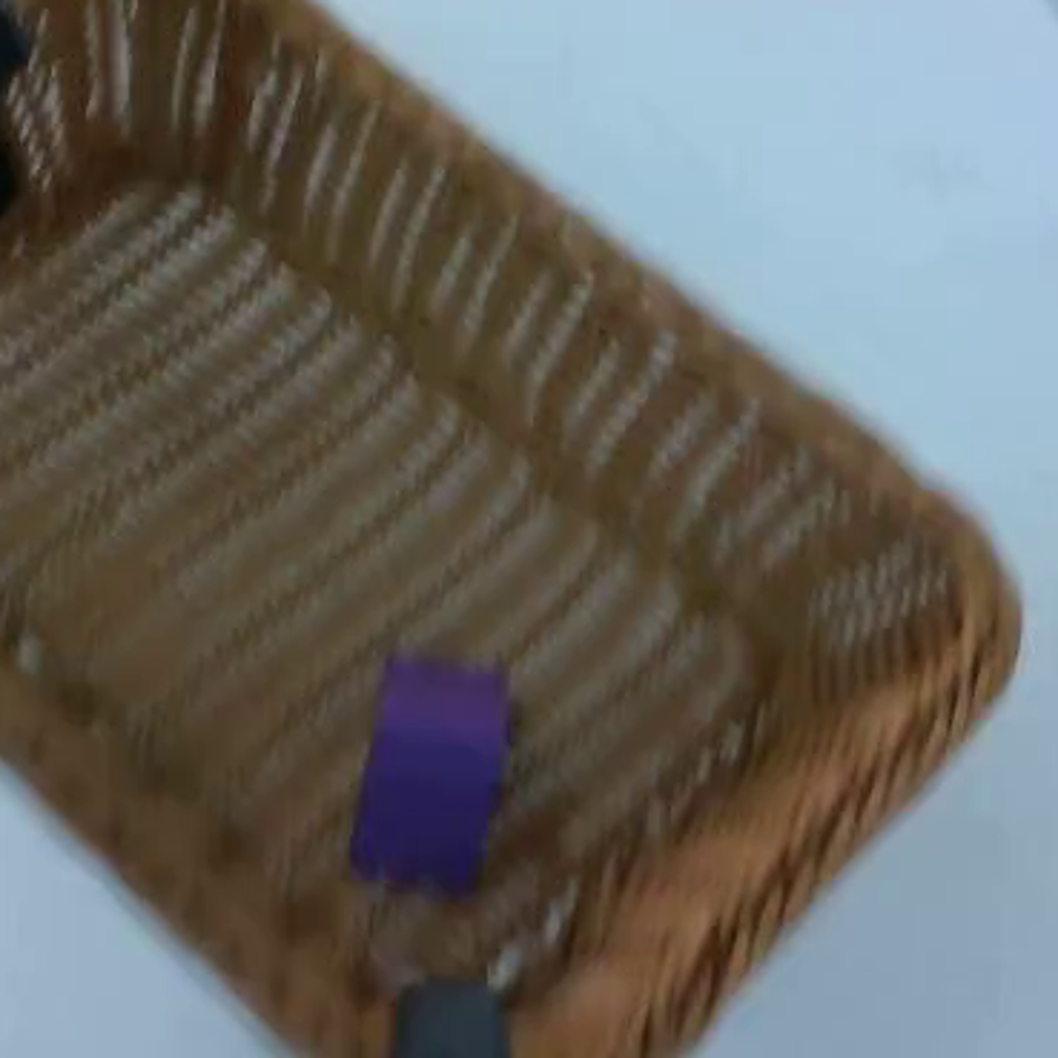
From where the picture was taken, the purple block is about 18 inches away.
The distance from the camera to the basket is 22 inches.
